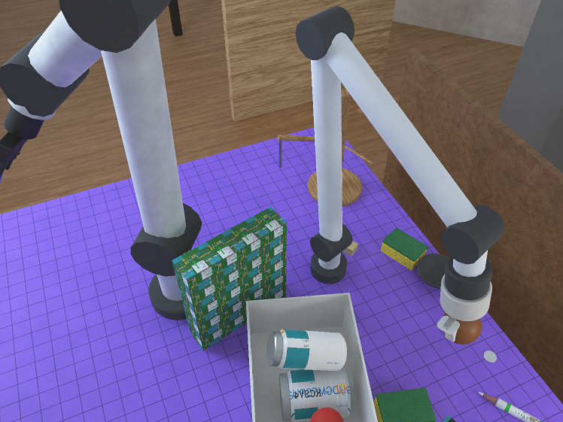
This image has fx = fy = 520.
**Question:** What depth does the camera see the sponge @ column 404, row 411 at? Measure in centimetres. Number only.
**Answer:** 92.2

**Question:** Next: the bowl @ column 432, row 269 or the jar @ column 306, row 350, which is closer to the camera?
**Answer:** jar

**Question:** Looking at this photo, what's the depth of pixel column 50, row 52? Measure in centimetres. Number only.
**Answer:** 74.8

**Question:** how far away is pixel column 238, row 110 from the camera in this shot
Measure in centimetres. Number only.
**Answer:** 252.7

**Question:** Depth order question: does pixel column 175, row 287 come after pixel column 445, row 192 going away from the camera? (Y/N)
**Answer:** Y

